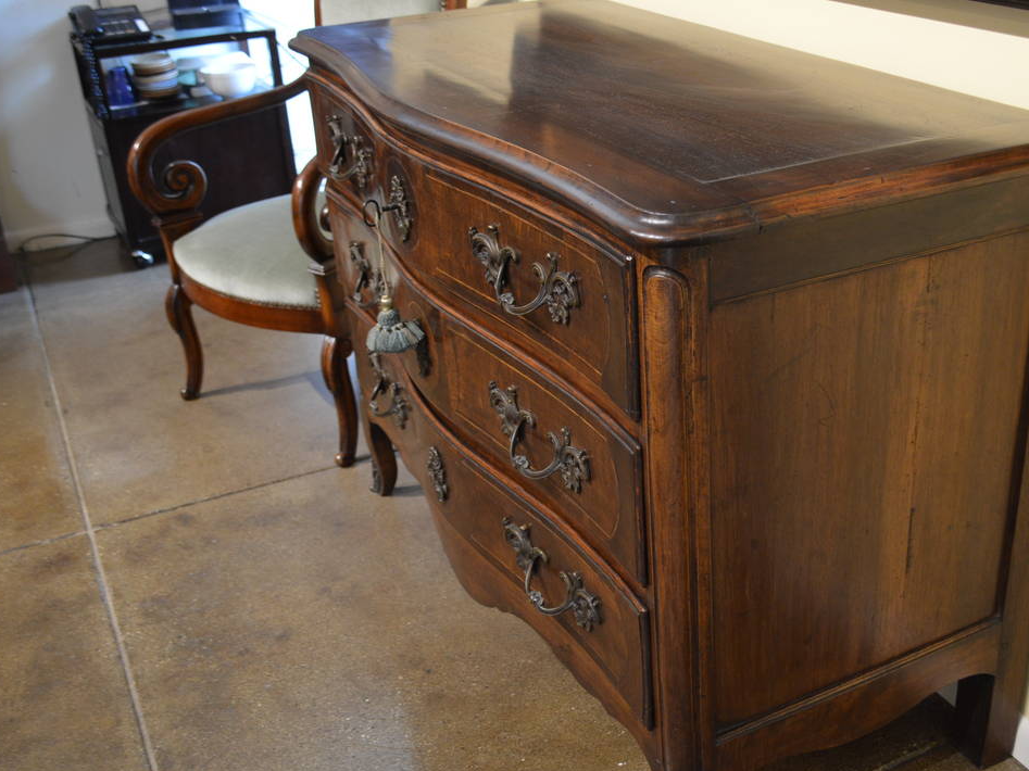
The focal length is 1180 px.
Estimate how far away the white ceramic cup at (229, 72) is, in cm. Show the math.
Edge pixels: (200, 75), (258, 75)
True size across the line of sight ≈ 18.1 cm
Size in the image = 258 - 200 = 58 px
Depth = focal length × true size / size in the image = 1180 × 18.1 / 58 = 368.2 cm
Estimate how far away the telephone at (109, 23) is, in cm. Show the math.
Edge pixels: (71, 26), (149, 26)
True size across the line of sight ≈ 23.8 cm
Size in the image = 149 - 71 = 78 px
Depth = focal length × true size / size in the image = 1180 × 23.8 / 78 = 360.1 cm
